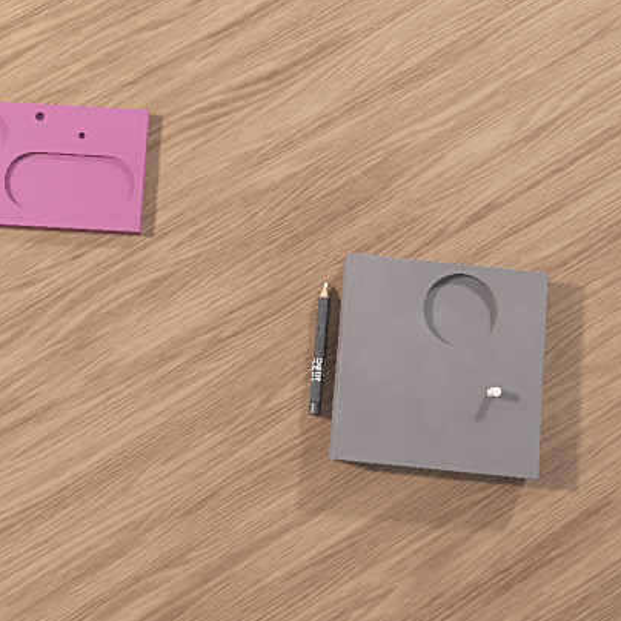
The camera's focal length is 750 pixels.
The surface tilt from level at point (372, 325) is 0 degrees.
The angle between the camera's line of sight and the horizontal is 78 degrees.
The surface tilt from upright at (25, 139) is 90 degrees.
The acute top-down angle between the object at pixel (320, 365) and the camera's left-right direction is 85 degrees.
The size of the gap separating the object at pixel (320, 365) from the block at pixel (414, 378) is 8 mm.
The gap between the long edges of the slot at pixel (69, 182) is 43 mm.
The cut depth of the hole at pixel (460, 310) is 5 mm.
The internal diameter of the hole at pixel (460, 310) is 51 mm.
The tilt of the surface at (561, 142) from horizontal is 0 degrees.
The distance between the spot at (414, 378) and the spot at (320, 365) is 64 mm.
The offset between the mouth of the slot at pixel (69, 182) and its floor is 3 mm.
